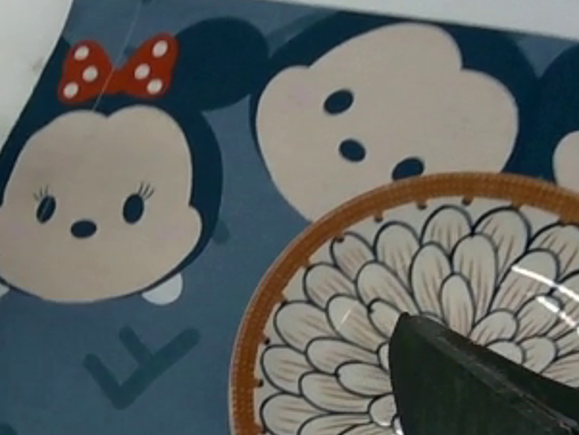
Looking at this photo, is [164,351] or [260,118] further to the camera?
[260,118]

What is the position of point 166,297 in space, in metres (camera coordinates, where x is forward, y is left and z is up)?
(0.401, 0.066, -0.043)

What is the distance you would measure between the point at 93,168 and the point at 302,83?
134 millimetres

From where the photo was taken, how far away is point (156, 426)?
0.37 m

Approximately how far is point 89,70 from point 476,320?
0.28m

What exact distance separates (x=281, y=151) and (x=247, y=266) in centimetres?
7.2

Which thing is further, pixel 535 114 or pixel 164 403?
pixel 535 114

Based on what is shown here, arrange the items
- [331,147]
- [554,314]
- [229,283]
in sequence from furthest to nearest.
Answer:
[331,147] > [229,283] > [554,314]

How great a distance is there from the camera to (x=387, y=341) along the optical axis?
14.59 inches

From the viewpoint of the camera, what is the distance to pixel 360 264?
14.97 inches

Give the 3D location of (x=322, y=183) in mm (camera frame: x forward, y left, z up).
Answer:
(421, -16, 18)

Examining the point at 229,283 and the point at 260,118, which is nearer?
the point at 229,283

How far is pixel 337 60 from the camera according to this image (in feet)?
1.49

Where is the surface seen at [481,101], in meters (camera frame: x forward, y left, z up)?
(0.430, -0.101, 0.063)

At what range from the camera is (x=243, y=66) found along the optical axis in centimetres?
46.4

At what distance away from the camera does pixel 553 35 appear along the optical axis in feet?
1.45

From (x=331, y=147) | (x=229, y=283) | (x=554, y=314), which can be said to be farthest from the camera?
(x=331, y=147)

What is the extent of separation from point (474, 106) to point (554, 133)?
0.139 feet

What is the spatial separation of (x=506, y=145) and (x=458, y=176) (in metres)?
0.06

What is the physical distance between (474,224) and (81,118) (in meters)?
0.24

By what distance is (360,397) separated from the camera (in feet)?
1.18

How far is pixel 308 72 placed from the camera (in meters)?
0.46

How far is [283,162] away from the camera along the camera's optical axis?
1.410 feet
